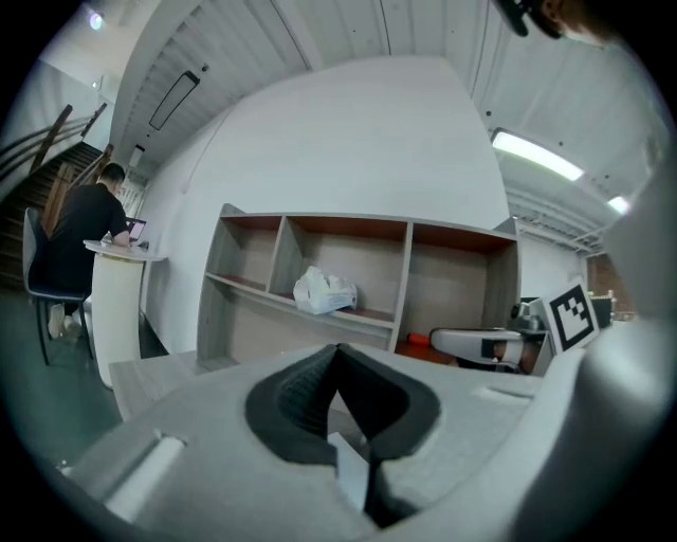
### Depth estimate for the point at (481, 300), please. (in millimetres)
346 mm

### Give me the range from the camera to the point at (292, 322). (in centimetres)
48.3 cm

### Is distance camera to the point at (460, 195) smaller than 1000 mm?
Yes

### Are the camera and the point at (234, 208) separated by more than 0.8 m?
No

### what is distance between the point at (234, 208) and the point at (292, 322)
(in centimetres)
48.2 cm

